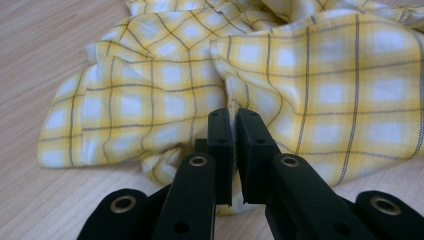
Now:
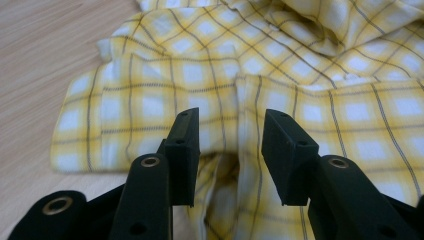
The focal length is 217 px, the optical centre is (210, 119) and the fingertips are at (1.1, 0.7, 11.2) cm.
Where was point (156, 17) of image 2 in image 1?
[143, 21]
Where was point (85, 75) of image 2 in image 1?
[72, 77]
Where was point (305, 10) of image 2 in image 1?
[279, 9]
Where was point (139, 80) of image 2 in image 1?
[119, 81]
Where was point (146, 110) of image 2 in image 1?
[125, 109]
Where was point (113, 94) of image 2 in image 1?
[95, 94]
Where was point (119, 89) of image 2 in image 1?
[101, 89]
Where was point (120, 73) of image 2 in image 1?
[102, 74]
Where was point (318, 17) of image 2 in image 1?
[290, 16]
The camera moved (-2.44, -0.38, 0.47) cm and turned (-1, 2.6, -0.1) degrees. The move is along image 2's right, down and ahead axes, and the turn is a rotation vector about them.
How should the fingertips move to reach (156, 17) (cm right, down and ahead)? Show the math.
In image 1: (143, 21)
Lens distortion: small
With the camera's turn undone = (143, 21) rotated by (1, -2.6, 0.1) degrees = (132, 15)
Parallax in x = 132 - 156 = -24 px
Pixels from centre = 132 - 210 = -78 px
Depth = (focal length × move right - pixels from centre × move ahead) / parallax = (217 × (-2.44) - (-78) × 0.47) / (-24) = (-529.48 - (-36.66)) / (-24) = -492.82 / (-24) = 20.5 cm
Right of the camera = (x - centre x) × depth / focal length = (156 - 210) × 20.5 / 217 = -5.1 cm
Down from the camera = (y - centre y) × depth / focal length = (17 - 119) × 20.5 / 217 = -9.6 cm
Offset = (right, down, depth) - fingertips = (-5.1, -9.6, 20.5) - (1.1, 0.7, 11.2) = (-6.2, -10.3, 9.3) cm
Would closing now pinch that exact spot? no
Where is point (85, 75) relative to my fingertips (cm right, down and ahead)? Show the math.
In image 1: (72, 77)
Lens distortion: small
With the camera's turn undone = (72, 77) rotated by (1, -2.6, 0.1) degrees = (57, 71)
Parallax in x = 57 - 85 = -28 px
Pixels from centre = 57 - 210 = -153 px
Depth = (focal length × move right - pixels from centre × move ahead) / parallax = (217 × (-2.44) - (-153) × 0.47) / (-28) = (-529.48 - (-71.91)) / (-28) = -457.57 / (-28) = 16.3 cm
Right of the camera = (x - centre x) × depth / focal length = (85 - 210) × 16.3 / 217 = -9.4 cm
Down from the camera = (y - centre y) × depth / focal length = (75 - 119) × 16.3 / 217 = -3.3 cm
Offset = (right, down, depth) - fingertips = (-9.4, -3.3, 16.3) - (1.1, 0.7, 11.2) = (-10.5, -4.0, 5.1) cm
Would closing now pinch that exact spot? no
